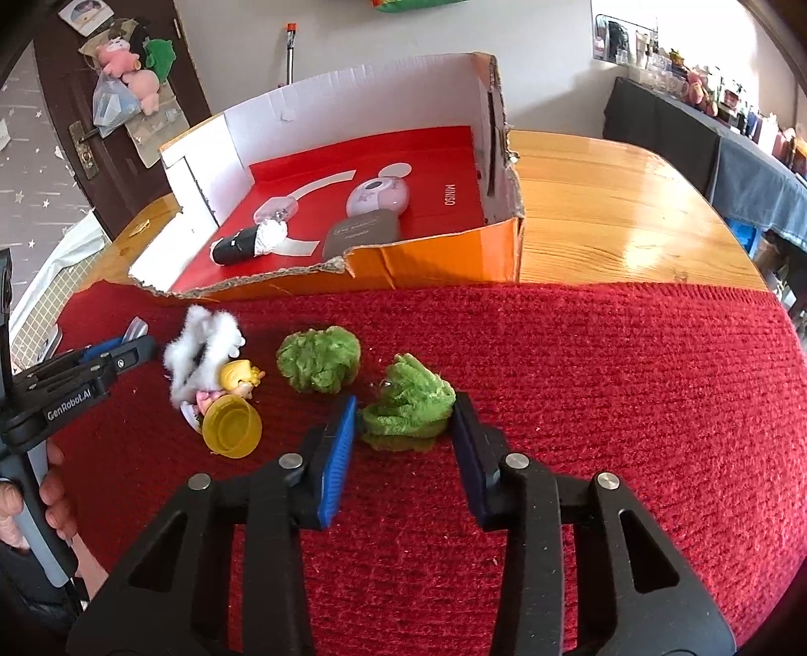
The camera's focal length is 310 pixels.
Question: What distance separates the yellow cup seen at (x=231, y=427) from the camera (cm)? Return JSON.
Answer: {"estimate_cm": 13.1}

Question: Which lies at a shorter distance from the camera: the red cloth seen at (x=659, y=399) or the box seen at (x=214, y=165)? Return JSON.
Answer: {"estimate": "red cloth"}

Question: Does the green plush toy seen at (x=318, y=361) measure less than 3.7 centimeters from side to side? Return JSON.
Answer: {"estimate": true}

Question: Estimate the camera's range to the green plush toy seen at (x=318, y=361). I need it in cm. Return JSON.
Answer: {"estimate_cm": 12.7}

